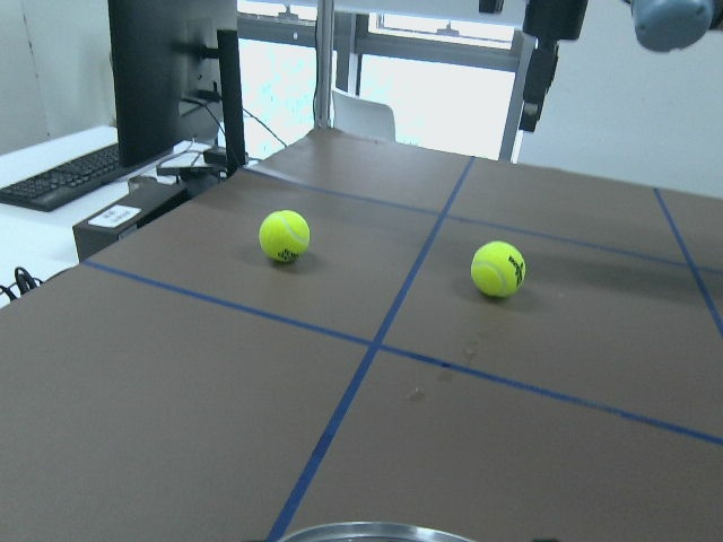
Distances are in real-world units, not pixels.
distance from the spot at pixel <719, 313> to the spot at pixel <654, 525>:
42.1 centimetres
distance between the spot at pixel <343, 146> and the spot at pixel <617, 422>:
85.1 centimetres
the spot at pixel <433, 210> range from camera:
96.3 centimetres
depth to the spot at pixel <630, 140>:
173.5 centimetres
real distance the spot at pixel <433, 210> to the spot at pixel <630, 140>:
113.2 centimetres
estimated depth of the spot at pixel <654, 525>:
43.6 centimetres
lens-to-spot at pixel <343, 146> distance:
119.5 centimetres
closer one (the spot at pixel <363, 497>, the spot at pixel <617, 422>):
the spot at pixel <363, 497>
